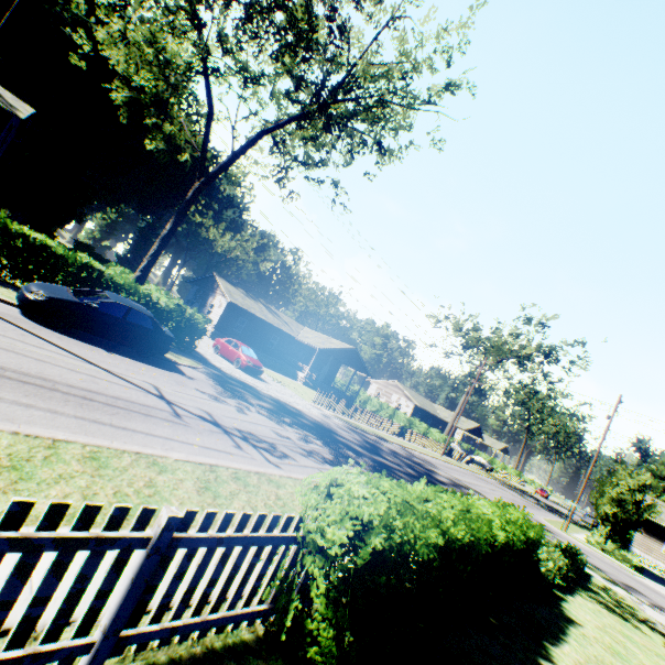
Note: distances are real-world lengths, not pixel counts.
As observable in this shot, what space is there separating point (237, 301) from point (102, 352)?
86.1 feet

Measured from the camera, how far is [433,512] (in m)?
5.12

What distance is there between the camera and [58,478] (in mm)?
4300

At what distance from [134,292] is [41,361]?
9.28m

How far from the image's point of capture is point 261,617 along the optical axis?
3.71 metres

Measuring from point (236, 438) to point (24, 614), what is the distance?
24.5 feet

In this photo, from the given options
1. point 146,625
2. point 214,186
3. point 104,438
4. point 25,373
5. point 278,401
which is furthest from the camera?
point 214,186

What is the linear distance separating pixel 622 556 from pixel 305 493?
34.7m

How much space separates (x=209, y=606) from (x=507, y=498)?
35093 millimetres

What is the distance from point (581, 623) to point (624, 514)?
2474 centimetres

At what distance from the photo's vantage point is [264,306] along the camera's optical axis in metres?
43.6

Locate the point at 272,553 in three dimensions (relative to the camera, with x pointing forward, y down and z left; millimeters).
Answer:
(3632, 2272, 619)

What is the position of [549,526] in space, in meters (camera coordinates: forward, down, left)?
(26.84, 14.57, -16.27)

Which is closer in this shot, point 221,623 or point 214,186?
point 221,623

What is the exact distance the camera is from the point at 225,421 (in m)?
10.7

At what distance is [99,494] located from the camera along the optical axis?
173 inches

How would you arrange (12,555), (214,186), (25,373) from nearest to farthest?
(12,555), (25,373), (214,186)

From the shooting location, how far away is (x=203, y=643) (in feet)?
10.8

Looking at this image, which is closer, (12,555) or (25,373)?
(12,555)

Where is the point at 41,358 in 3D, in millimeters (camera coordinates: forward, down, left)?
(8018, 603, 6731)

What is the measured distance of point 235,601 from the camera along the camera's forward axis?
345 centimetres

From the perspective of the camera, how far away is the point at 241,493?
251 inches

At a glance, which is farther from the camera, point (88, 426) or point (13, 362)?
point (13, 362)
